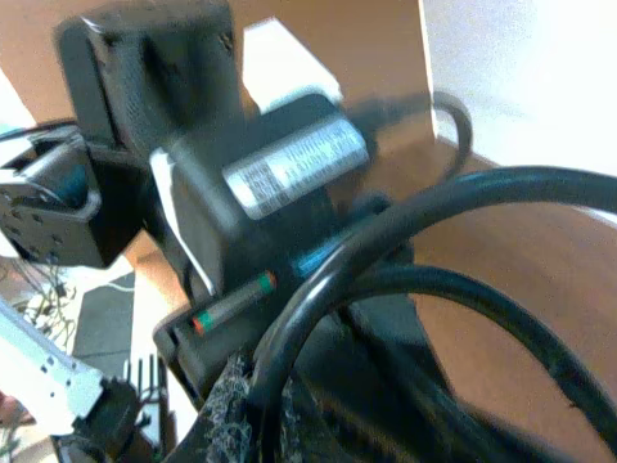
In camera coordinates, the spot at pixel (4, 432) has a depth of 163 cm.
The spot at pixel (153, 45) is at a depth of 14 cm.
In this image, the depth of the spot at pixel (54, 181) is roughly 20 cm.
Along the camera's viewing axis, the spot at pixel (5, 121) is 214 cm out.
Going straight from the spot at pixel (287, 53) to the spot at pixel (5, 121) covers 269 cm.
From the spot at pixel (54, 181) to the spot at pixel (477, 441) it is 21 cm.
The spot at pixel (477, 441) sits 11 cm from the camera.
